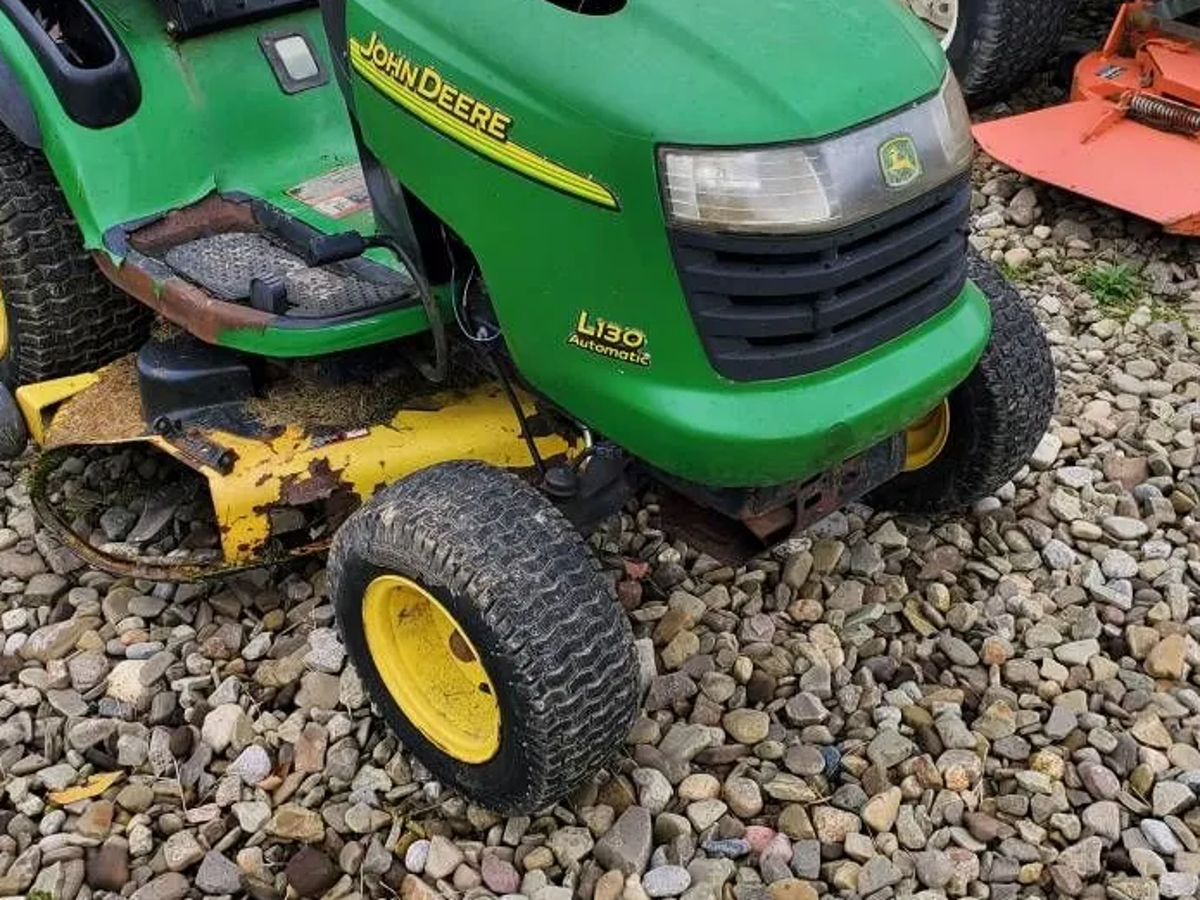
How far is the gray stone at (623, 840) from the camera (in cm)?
221.1
